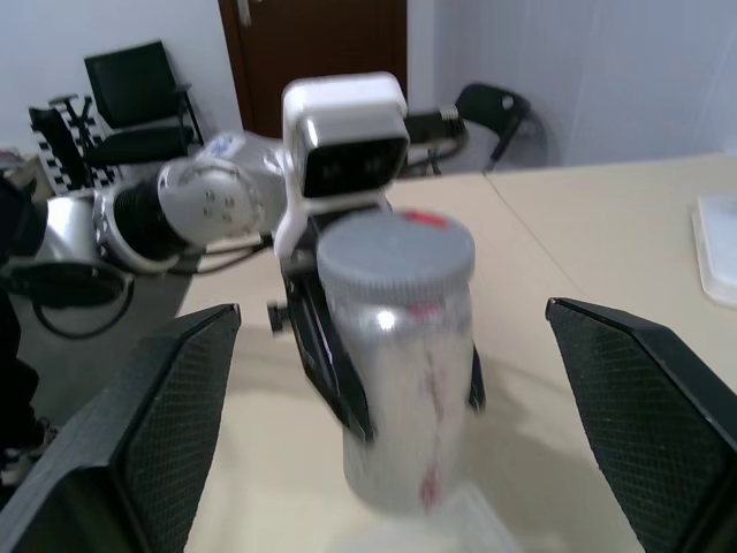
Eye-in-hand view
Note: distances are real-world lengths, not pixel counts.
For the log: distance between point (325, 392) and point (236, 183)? 6.5 inches.
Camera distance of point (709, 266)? 17.1 inches.
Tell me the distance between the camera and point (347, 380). 5.9 inches.
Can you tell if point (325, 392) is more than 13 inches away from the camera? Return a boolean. False
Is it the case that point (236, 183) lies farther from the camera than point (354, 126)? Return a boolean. True
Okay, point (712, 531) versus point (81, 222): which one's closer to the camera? Point (712, 531).
